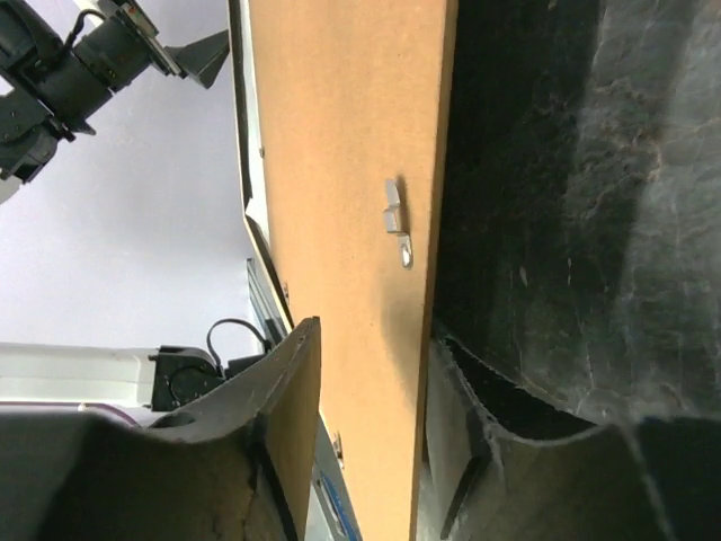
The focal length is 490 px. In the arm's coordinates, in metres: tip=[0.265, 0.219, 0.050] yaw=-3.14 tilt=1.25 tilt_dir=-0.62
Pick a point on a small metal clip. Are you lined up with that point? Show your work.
Small metal clip: pixel (397, 228)
Where the gripper would land if lowered vertically: (385, 324)
Gap right in the picture: about 0.012 m
Gap up in the picture: about 0.032 m
Picture right, in the arm's axes = (cos(yaw), sin(yaw)) = (cos(-3.14), sin(-3.14)) = (-1.000, -0.002)
Picture up, in the arm's axes = (-sin(yaw), cos(yaw)) = (0.002, -1.000)
Move = gap right * picture right + gap up * picture up = 0.012 * (-1.000, -0.002) + 0.032 * (0.002, -1.000) = (-0.012, -0.032) m
Goal = tip + move = (0.265, 0.219) + (-0.012, -0.032) = (0.253, 0.187) m
Distance to move = sqrt((-0.012)^2 + (-0.032)^2) = 0.034 m
Lined up (within 0.02 m)? 0.034 >= 0.02, so no
